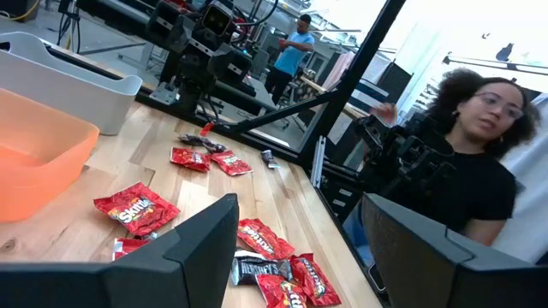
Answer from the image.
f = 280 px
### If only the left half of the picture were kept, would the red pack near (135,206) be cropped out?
no

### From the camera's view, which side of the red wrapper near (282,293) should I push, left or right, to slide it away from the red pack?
left

